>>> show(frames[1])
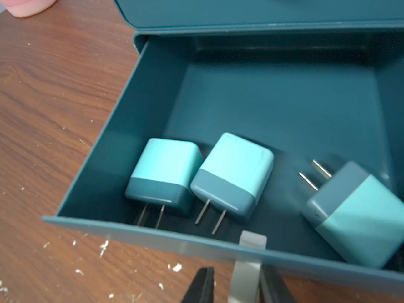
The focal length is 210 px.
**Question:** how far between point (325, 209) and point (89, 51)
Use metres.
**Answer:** approximately 0.341 meters

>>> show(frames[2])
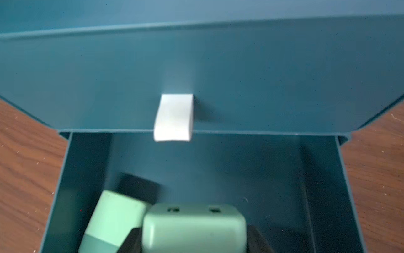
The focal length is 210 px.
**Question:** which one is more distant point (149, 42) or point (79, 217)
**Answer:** point (79, 217)

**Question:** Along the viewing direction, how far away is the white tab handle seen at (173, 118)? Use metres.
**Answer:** approximately 0.084 meters

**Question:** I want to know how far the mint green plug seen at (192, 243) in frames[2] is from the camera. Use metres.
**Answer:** approximately 0.079 meters

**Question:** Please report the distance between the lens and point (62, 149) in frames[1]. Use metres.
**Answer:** approximately 0.224 meters

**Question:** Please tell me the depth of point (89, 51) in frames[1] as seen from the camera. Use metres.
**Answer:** approximately 0.315 meters

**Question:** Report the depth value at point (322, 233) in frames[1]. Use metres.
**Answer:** approximately 0.120 meters

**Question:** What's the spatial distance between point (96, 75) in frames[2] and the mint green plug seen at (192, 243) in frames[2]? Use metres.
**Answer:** approximately 0.071 meters

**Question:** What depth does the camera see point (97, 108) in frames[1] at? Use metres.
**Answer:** approximately 0.247 meters

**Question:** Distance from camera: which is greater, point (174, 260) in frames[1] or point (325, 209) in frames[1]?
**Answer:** point (174, 260) in frames[1]

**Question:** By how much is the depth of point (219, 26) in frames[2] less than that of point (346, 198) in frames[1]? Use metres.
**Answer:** 0.050 meters

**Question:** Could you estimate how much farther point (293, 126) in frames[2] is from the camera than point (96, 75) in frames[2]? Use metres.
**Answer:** approximately 0.039 meters

